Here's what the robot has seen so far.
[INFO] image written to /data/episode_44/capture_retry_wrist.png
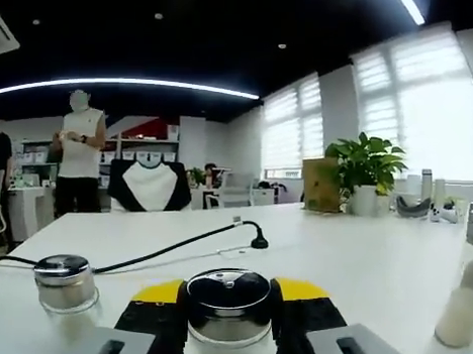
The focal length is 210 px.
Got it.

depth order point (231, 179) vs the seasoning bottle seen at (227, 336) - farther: point (231, 179)
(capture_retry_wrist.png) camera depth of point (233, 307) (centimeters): 8
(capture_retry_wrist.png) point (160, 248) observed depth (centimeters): 40
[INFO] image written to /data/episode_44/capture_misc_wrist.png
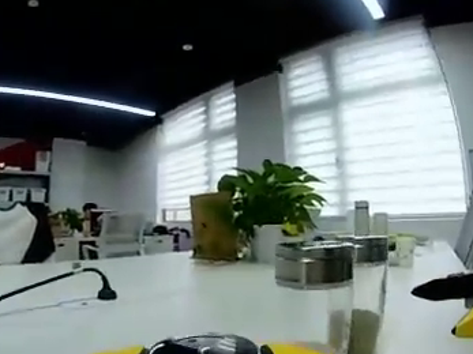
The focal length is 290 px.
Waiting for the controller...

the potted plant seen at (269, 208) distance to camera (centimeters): 95
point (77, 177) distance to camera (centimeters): 448
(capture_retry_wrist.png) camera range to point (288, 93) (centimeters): 361
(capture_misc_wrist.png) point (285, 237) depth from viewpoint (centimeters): 93
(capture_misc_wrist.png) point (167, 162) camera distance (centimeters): 422
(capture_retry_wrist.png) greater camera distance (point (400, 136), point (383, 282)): point (400, 136)
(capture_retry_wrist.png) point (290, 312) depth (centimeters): 7
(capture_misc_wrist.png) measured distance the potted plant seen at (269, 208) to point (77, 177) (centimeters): 456
